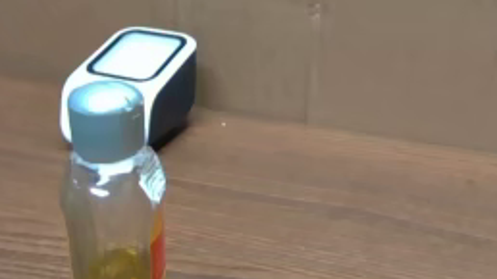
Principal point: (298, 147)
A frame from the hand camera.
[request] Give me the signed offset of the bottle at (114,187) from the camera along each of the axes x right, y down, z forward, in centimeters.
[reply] (-7.8, 1.7, 26.3)
